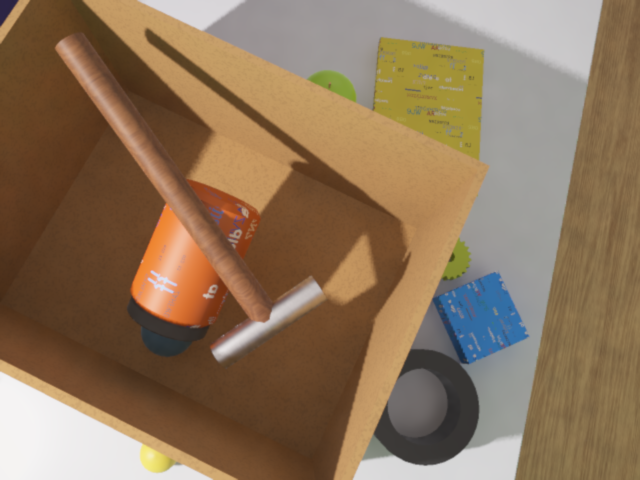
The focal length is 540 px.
In this photo, of the jar at [184, 273] and the box at [480, 318], the one closer to the camera is the jar.
The distance from the camera to the surface at [501, 337] comes out to 59.7 centimeters.
Of the hammer at [190, 211] and the surface at [346, 397], the camera is farther from the surface at [346, 397].
From where the picture was taken, the surface at [110, 161] is about 64.1 centimeters away.
From the lens, the surface at [171, 116] is about 65.5 centimeters away.
In this image, the depth of the surface at [121, 232] is roughly 62.5 centimeters.
